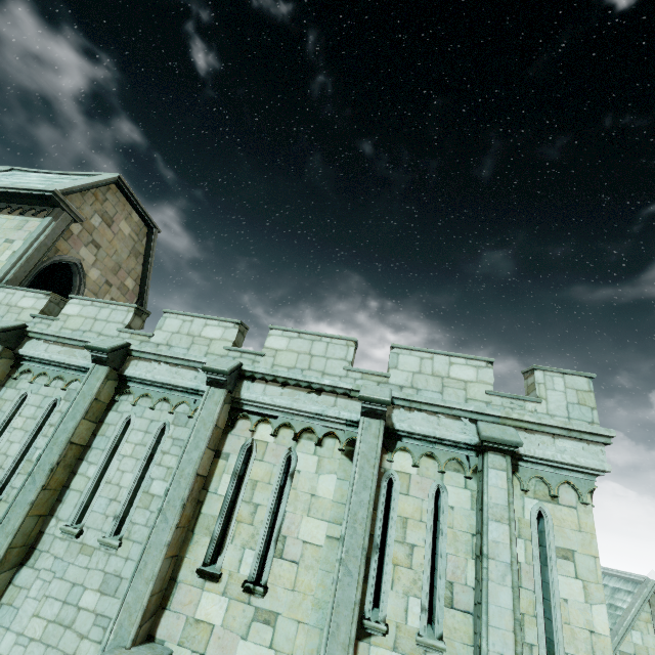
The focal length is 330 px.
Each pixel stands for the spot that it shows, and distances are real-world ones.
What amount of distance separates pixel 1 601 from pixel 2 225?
39.4 feet

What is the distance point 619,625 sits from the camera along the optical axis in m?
18.5

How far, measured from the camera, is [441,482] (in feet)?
22.1

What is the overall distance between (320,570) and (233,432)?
3333 mm

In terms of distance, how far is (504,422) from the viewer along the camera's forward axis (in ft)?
22.7

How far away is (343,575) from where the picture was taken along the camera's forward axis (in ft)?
18.7

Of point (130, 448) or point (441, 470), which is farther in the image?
point (130, 448)

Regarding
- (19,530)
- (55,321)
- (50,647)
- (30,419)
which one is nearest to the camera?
(50,647)

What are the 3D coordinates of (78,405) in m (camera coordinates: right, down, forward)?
(-5.92, 1.86, 7.77)

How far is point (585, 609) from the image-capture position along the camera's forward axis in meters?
5.62

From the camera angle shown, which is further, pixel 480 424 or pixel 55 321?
pixel 55 321

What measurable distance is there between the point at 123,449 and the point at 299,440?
419 cm

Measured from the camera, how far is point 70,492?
24.1 feet

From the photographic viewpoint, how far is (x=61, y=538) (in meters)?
6.90

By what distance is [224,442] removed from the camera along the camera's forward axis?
7.60 metres

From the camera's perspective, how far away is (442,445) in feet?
23.1

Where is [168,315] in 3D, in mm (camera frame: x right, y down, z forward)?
(-4495, -332, 9250)

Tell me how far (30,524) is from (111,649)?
127 inches

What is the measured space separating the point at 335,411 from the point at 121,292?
13.4 m

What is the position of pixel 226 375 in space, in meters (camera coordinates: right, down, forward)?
(-2.28, 1.08, 7.42)

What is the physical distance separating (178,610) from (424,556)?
4.72m

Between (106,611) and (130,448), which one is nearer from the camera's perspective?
(106,611)

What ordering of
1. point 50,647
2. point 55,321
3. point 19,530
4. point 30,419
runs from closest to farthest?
point 50,647 < point 19,530 < point 30,419 < point 55,321
